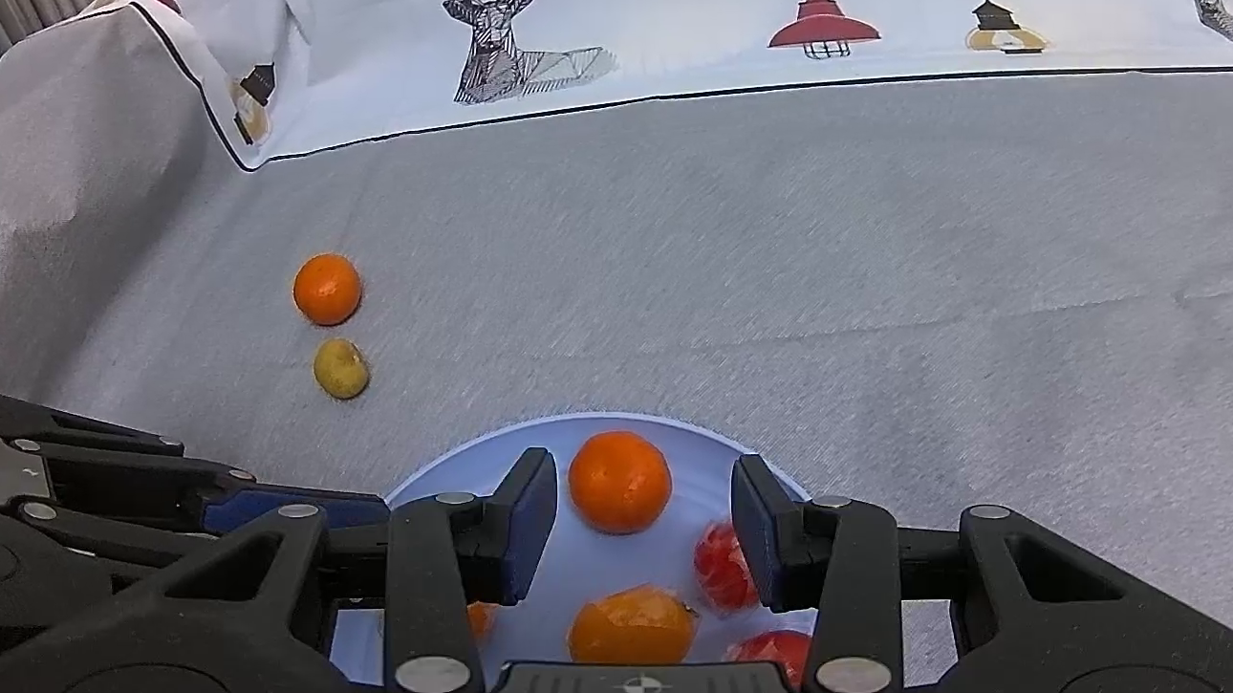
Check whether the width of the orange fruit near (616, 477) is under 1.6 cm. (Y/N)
N.
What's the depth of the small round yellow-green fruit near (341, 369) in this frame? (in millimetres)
Approx. 325 mm.
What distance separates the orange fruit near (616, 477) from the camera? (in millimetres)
Approx. 252 mm.
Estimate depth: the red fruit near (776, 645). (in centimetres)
Approx. 20.0 cm.
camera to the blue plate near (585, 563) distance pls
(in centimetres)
Approx. 25.8 cm.
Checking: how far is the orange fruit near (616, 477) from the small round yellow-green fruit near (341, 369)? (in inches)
Approx. 6.2 in.
